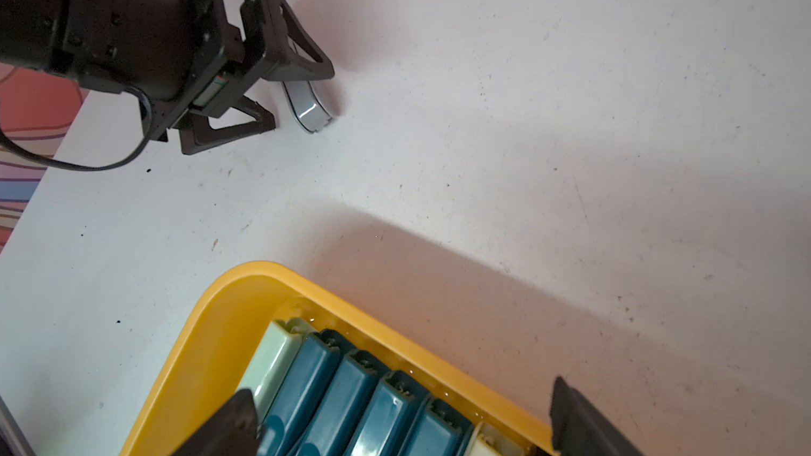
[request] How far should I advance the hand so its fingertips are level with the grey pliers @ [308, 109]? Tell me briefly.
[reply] 227 millimetres forward.
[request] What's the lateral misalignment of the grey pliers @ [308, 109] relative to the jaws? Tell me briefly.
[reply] It comes to 91 millimetres to the left.
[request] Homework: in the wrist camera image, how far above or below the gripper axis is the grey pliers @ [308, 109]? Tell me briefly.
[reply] Looks like 22 millimetres up.
